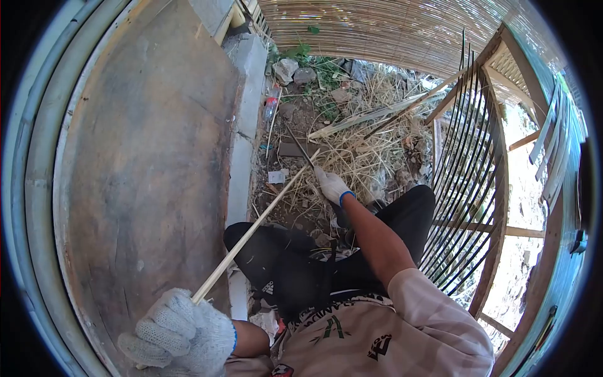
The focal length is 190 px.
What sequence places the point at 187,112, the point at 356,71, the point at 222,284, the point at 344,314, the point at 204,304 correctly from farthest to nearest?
the point at 356,71 > the point at 222,284 > the point at 187,112 > the point at 344,314 > the point at 204,304

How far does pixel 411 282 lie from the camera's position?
0.235 metres

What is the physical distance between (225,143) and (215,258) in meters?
0.431

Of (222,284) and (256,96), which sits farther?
(256,96)

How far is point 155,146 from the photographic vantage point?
368mm

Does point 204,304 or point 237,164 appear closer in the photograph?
point 204,304

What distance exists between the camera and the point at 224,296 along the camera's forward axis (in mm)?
633

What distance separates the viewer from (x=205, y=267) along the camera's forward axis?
0.542 metres

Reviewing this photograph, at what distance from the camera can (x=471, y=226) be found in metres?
0.447

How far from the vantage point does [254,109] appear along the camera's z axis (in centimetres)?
89.7

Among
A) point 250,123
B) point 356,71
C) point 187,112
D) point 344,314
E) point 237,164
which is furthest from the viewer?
point 356,71

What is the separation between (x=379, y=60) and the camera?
37.45 inches

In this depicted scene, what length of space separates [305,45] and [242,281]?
127.9cm

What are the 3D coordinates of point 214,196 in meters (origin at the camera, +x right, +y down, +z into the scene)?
(-0.299, 0.038, 0.642)

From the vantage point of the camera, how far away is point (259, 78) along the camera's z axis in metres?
0.914

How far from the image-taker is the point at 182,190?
0.472 metres

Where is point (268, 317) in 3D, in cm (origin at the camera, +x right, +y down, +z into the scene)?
(-16.0, 70.3, 84.7)

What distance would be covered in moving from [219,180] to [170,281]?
399 mm

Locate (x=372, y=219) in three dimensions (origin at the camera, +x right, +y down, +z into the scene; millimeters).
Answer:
(158, 74, 391)

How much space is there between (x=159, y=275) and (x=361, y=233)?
1.635 feet

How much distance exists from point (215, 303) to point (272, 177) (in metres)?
0.654

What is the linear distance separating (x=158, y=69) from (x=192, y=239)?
0.498m

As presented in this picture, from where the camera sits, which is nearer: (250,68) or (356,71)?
(250,68)
